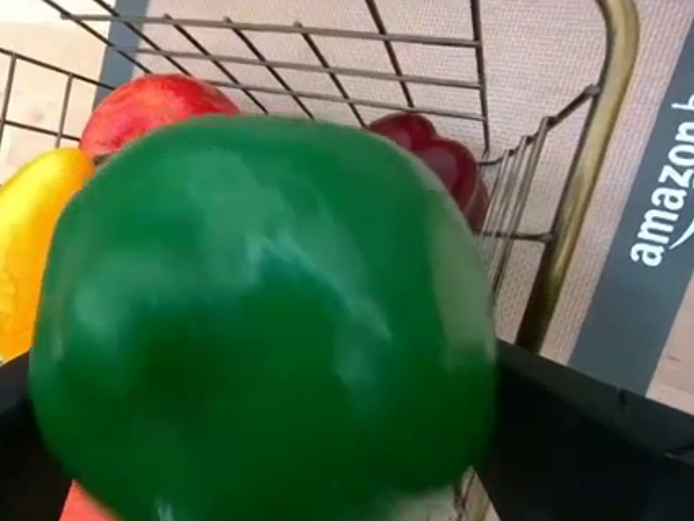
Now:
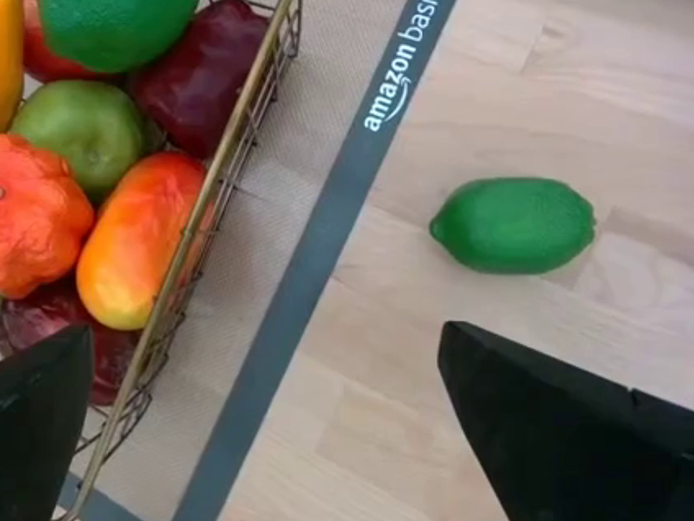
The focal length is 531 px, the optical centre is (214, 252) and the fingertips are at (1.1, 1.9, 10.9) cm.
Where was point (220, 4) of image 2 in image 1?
[382, 126]
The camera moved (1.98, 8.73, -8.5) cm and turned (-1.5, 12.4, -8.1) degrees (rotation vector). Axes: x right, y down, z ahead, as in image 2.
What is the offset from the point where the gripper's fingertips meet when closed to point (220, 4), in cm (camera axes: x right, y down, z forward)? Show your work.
In image 1: (382, 126)
Lens distortion: small
Without the rotation = (382, 126) rotated by (1.5, -12.4, 8.1) degrees = (279, 133)
Disparity in y = 133 - 4 = 129 px
Pixels from centre = 133 - 252 = -119 px
Depth = (focal length * move down - pixels from centre * move ahead) / disparity = (531 * 8.73 - (-119) * (-8.5)) / 129 = (4635.63 - 1011.5) / 129 = 3624.13 / 129 = 28.1 cm
Right of the camera = (x - centre x) * depth / focal length = (220 - 214) * 28.1 / 531 = 0.3 cm
Down from the camera = (y - centre y) * depth / focal length = (4 - 252) * 28.1 / 531 = -13.1 cm
From the fingertips = (right, down, depth) - fingertips = (0.3, -13.1, 28.1) - (1.1, 1.9, 10.9) = (-0.8, -15.0, 17.2) cm
Would closing now pinch that exact spot? no
